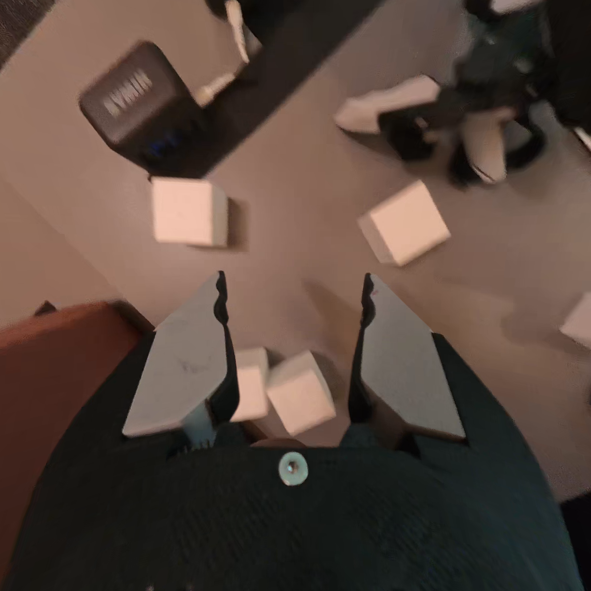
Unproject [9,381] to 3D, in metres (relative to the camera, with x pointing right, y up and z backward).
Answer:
(-0.187, -0.056, -0.162)

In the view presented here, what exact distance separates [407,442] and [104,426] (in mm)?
74

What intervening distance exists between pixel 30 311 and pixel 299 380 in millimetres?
348

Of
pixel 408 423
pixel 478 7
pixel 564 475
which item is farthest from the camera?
pixel 564 475

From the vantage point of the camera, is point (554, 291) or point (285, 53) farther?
point (554, 291)

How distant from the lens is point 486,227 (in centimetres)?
25.4

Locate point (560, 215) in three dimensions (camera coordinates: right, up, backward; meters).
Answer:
(0.269, 0.081, -0.251)

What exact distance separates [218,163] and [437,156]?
0.707 feet

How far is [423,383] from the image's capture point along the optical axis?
7.1cm

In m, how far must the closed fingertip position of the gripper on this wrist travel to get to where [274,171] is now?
0.145

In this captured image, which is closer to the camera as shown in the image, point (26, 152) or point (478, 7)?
point (478, 7)

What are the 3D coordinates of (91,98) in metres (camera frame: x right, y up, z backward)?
(-0.149, 0.144, -0.181)

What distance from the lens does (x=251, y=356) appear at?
0.257 m

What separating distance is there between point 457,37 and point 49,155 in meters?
0.402

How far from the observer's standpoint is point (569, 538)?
28.7 cm

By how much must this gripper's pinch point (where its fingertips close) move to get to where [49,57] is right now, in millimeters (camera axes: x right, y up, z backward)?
(-228, 205, -77)

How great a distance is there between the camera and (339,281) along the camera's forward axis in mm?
264

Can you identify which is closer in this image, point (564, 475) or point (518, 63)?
point (518, 63)

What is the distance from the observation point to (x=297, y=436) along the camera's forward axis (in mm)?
293

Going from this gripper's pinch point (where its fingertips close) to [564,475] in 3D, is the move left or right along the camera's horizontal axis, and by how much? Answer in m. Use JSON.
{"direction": "right", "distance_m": 0.326}

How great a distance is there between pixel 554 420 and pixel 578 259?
18.5 centimetres

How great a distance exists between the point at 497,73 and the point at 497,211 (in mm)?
142

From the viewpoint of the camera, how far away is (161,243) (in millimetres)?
258

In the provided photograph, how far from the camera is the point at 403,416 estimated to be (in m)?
0.063

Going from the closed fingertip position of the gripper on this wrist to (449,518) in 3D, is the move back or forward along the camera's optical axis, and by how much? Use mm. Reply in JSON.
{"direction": "back", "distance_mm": 109}

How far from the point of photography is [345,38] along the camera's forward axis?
0.747ft

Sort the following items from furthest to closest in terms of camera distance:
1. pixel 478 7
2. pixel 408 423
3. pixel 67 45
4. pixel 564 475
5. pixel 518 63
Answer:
pixel 564 475 → pixel 67 45 → pixel 478 7 → pixel 518 63 → pixel 408 423
